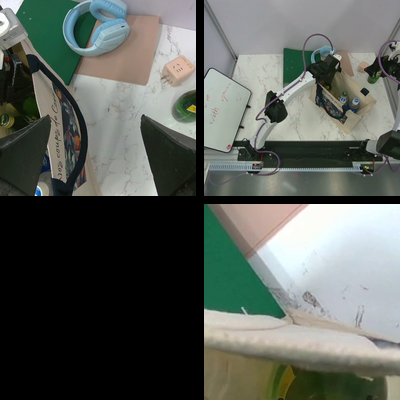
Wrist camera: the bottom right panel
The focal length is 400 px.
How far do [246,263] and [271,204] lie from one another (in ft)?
0.164

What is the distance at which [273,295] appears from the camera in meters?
0.307

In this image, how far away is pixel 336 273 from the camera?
305 millimetres

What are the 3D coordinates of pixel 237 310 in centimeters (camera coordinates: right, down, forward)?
(-4.5, 0.7, 28.7)

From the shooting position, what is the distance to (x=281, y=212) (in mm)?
307

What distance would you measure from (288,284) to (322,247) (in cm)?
3.8

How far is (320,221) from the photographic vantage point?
0.307 meters

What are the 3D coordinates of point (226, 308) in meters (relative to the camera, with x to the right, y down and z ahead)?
(-0.052, 0.005, 0.287)

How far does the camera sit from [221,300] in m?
0.287

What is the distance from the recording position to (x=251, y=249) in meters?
0.307

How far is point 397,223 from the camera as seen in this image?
30.2cm

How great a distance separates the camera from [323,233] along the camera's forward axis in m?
0.307

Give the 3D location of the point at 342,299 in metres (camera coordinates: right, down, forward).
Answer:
(0.031, -0.001, 0.303)

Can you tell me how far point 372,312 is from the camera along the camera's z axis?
0.300 meters
